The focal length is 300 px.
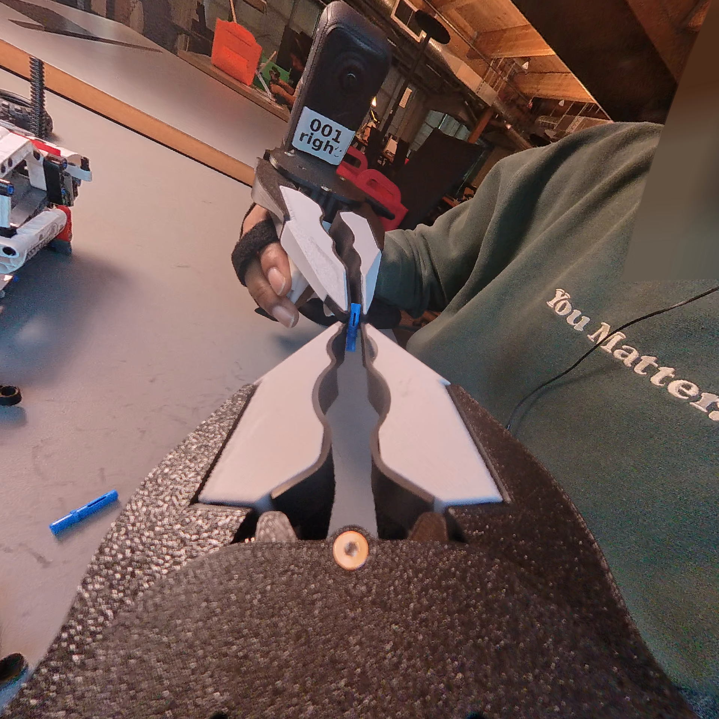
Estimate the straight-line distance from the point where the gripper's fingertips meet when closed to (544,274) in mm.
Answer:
211

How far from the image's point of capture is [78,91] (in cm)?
46.3

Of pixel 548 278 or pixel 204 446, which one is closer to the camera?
pixel 204 446

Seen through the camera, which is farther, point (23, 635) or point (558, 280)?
point (558, 280)

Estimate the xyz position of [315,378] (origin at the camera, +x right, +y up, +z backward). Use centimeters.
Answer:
(-1.5, -0.6, -10.0)

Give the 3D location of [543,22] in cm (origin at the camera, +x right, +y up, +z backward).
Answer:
(189.7, 346.9, -310.3)

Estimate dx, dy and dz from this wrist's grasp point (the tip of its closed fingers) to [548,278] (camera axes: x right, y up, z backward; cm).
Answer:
(16.6, 5.6, -11.2)

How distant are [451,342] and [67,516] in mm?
301

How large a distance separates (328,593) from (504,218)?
369 mm

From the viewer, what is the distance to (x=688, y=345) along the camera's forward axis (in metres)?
0.18

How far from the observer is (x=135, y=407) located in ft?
0.61

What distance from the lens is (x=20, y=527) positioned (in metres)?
0.13

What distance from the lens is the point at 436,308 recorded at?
0.47 meters

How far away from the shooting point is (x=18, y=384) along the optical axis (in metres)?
0.16

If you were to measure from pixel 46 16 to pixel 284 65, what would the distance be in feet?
13.54

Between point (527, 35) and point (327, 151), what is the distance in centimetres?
647.9

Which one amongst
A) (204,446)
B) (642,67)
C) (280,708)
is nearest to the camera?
(280,708)

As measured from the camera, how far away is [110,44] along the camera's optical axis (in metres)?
0.77

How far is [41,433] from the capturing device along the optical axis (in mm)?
154

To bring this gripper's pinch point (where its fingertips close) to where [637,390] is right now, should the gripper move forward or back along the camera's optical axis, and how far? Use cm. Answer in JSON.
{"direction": "forward", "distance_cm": 3.8}

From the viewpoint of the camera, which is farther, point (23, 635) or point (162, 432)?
point (162, 432)

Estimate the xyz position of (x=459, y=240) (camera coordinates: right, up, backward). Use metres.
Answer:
(0.133, 0.158, -0.401)

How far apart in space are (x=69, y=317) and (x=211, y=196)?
1.136 feet

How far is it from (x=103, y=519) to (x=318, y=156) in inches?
10.38

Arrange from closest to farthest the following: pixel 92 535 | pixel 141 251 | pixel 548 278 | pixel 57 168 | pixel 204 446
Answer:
pixel 204 446
pixel 92 535
pixel 57 168
pixel 548 278
pixel 141 251

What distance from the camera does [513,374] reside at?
256 mm

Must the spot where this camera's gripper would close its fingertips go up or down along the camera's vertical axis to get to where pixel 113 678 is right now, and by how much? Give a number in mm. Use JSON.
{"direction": "down", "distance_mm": 56}
